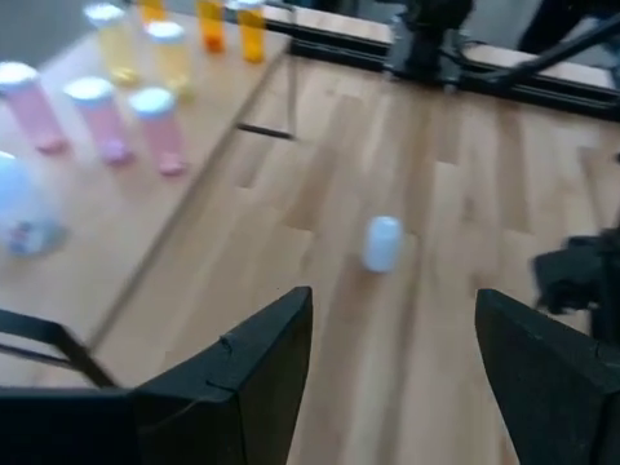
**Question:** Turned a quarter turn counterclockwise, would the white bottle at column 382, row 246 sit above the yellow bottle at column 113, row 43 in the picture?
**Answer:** yes

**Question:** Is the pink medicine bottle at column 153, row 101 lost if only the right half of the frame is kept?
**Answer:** yes

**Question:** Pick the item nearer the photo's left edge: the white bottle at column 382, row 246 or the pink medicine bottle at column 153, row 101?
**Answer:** the pink medicine bottle

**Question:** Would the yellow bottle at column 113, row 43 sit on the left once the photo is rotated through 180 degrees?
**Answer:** no

